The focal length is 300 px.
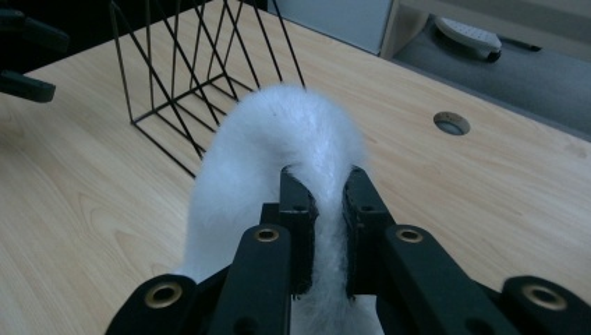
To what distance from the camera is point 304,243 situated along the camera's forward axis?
80mm

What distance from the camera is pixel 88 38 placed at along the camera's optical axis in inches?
51.03

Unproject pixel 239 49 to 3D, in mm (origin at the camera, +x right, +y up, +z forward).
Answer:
(-97, 205, 526)

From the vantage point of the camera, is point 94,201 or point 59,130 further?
point 59,130

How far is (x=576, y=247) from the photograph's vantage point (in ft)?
0.984

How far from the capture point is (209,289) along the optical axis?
2.44 inches

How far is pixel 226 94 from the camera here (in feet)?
1.441

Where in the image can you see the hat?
[293,140]

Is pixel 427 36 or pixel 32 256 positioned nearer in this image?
pixel 32 256

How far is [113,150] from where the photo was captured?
0.367 metres

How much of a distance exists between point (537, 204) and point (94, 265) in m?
0.458

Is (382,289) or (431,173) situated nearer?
(382,289)

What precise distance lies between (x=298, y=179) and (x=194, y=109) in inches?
14.19

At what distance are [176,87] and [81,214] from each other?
22.3 centimetres

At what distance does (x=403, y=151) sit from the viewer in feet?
1.245

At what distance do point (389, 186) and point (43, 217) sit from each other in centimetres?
36.5

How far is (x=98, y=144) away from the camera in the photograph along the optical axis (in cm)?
37.2

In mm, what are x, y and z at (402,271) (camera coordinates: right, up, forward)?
(21, -21, 60)
